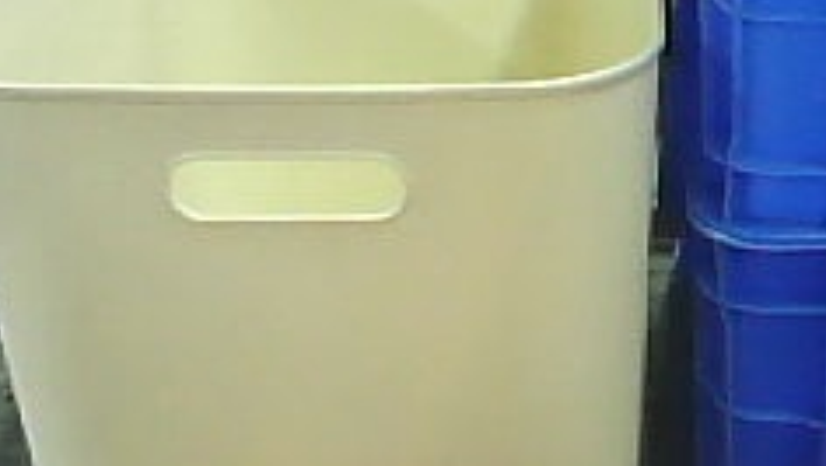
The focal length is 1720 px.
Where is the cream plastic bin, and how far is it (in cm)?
(313, 180), 94.8 cm
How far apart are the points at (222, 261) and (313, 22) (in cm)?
35.3
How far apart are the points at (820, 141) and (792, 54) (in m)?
0.033
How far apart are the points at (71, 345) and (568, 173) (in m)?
0.186
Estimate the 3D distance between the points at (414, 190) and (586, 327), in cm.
8.2
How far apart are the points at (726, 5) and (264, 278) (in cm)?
18.4
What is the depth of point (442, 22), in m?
0.912
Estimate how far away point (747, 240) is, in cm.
61.0
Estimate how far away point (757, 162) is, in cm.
60.3
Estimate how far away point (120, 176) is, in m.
0.566
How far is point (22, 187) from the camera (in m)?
0.573
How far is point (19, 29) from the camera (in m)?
0.666
